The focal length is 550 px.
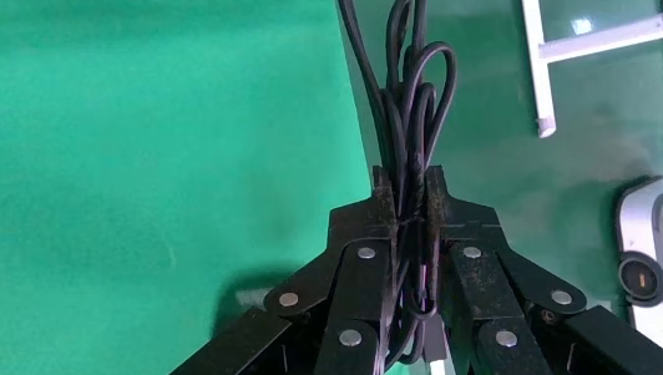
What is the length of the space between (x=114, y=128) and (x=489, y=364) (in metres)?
0.274

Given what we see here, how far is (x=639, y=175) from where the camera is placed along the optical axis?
1.978 feet

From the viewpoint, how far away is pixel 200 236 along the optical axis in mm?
329

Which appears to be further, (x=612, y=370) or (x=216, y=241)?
(x=216, y=241)

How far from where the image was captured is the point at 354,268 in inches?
4.30

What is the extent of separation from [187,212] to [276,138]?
0.073 m

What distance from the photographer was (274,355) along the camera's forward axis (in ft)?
0.307

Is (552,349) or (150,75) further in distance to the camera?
(150,75)

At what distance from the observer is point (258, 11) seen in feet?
1.149

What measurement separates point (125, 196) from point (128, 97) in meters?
0.055

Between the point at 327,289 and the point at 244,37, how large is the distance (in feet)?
0.884

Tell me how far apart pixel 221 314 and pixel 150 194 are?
8.3cm

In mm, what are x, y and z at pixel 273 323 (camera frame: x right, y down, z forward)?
(-10, 24, 98)

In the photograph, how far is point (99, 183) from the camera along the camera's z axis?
11.93 inches

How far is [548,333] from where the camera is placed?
96 millimetres

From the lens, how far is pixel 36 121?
290mm

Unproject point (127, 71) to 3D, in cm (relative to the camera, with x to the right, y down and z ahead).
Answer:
(-11.4, -6.5, 31.3)

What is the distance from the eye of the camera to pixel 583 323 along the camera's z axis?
0.091m

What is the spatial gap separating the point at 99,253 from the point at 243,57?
143 millimetres

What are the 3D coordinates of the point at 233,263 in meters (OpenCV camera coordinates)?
(-0.059, 0.046, 0.339)

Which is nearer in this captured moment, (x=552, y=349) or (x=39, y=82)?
(x=552, y=349)
